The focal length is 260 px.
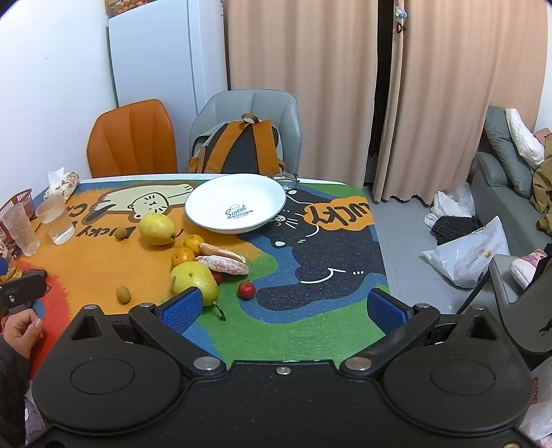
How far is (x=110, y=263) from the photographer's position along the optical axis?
0.423 metres

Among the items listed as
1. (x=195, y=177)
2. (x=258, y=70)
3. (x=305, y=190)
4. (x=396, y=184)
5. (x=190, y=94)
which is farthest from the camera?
(x=396, y=184)

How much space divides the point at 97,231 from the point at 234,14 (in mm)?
1468

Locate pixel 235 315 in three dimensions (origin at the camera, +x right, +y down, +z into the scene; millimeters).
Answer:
(-68, 127, 354)

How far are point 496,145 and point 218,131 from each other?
1.889 metres

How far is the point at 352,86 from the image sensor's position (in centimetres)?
140.1

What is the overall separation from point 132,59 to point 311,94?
1.101 m

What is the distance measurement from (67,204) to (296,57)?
1.434 meters

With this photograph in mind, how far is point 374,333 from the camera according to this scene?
0.324 m

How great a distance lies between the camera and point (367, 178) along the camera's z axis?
6.168ft

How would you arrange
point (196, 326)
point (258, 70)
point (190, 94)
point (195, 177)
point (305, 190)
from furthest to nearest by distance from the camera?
point (258, 70) > point (190, 94) > point (195, 177) > point (305, 190) > point (196, 326)

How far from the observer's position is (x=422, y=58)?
45.87 inches

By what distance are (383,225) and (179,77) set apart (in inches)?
61.21

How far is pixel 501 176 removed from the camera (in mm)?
1325

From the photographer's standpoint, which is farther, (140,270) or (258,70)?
(258,70)

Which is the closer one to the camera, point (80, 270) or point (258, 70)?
point (80, 270)

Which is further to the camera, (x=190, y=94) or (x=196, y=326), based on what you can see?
(x=190, y=94)

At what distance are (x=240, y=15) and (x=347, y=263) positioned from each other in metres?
1.588

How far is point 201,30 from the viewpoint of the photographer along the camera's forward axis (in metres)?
0.903

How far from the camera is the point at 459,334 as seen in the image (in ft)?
0.200

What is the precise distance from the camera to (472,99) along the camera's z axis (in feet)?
4.189

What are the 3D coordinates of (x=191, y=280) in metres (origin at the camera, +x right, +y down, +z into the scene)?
(-0.125, 0.072, 0.331)

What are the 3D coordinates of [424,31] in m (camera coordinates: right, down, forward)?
(0.869, -1.205, 1.050)
